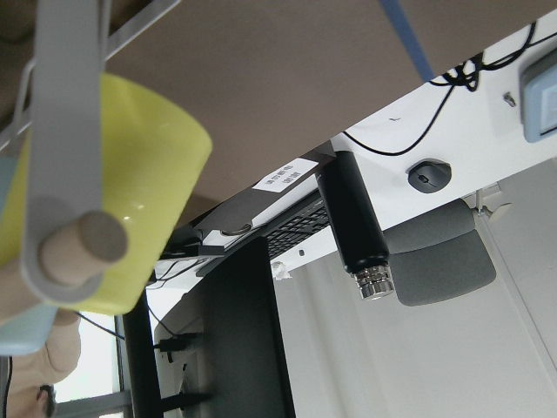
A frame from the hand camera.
(1) What's the distance from my viewpoint to the surface at (81,185)?
Solution: approx. 12.9 cm
(2) depth of the surface at (83,117)
Solution: approx. 13.7 cm
(3) Tell me the distance from the camera to the surface at (246,327).
Solution: approx. 50.0 cm
(4) Which sits in front relative to the camera, the surface at (330,130) or the surface at (453,365)?
Solution: the surface at (330,130)
(5) From where this photo was taken, how far away is the surface at (179,27)?
Solution: approx. 24.2 cm
(6) How much distance lies between the surface at (83,117) and the surface at (330,130), point to point?
Solution: approx. 28.1 cm
